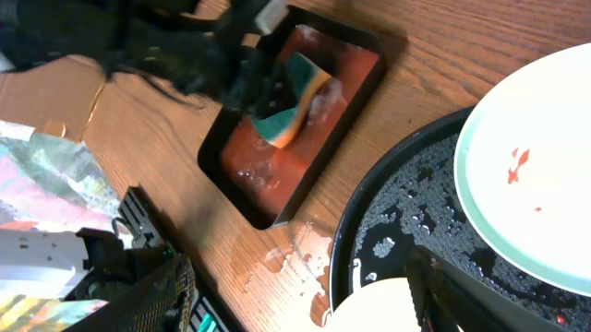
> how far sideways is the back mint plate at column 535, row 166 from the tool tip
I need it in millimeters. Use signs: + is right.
201
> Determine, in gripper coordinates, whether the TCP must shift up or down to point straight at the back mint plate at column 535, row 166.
down
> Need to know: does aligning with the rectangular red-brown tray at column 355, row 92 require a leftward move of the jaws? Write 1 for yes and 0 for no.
0
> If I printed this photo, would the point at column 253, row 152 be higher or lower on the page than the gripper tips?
higher
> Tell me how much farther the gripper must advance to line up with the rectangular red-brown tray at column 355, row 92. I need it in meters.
0.305
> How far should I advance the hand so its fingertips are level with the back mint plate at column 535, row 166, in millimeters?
154
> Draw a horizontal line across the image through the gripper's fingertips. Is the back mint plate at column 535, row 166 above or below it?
above
